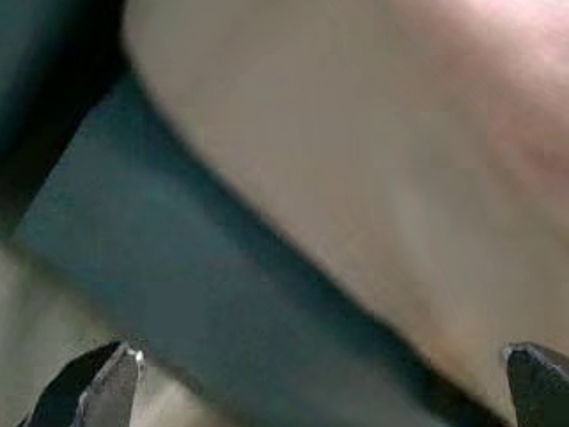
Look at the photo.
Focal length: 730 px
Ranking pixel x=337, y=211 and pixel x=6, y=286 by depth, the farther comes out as pixel x=6, y=286.
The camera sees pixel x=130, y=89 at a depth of 0.409 m.
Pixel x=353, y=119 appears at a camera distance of 0.313 m.
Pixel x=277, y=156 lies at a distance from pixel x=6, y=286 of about 0.323 m.
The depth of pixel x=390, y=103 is 0.299 m.
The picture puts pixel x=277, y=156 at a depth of 0.355 m.
